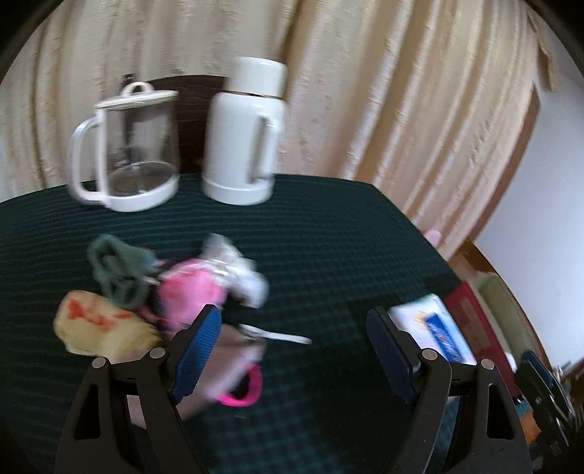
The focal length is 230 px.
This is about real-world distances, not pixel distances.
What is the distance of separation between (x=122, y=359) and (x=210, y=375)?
82 millimetres

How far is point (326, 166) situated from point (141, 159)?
558 mm

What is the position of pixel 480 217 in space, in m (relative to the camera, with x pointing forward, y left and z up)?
(1.639, -1.867, 0.292)

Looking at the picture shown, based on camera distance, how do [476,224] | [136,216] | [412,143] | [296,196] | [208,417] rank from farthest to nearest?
[476,224] > [412,143] > [296,196] > [136,216] > [208,417]

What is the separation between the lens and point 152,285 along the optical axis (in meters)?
0.178

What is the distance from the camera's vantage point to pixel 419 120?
58.1 centimetres

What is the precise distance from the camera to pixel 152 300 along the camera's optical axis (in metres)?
0.180

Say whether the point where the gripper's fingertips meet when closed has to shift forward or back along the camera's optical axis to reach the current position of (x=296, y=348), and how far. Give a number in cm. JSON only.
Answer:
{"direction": "forward", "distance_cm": 8.0}

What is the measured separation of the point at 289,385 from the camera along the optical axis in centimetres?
17.9

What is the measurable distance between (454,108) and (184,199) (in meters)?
0.875

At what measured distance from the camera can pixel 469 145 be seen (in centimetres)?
75.7

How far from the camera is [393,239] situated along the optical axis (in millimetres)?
410

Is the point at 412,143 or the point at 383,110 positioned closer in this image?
the point at 383,110

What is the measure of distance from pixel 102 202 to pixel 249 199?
25.4 centimetres

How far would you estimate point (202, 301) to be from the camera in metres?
0.170

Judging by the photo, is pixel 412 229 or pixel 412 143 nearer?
pixel 412 229

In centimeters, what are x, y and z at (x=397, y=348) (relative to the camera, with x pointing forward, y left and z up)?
(7.6, -4.2, -4.0)

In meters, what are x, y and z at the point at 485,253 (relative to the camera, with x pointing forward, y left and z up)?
(1.820, -2.156, -0.074)

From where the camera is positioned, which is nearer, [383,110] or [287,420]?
[287,420]

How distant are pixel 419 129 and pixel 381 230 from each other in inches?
19.68

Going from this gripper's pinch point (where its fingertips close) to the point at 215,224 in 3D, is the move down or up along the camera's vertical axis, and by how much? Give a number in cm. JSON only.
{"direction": "up", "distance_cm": 6.7}

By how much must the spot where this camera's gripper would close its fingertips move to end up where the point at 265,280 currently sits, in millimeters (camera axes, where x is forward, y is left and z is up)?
(136, 31, -5)

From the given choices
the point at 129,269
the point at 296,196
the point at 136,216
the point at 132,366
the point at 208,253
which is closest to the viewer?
the point at 132,366

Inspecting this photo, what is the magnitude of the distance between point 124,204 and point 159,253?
11.9cm

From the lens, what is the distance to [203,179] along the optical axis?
1.195 feet

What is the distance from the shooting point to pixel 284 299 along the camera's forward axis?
253 millimetres

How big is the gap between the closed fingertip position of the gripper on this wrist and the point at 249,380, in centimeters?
9.1
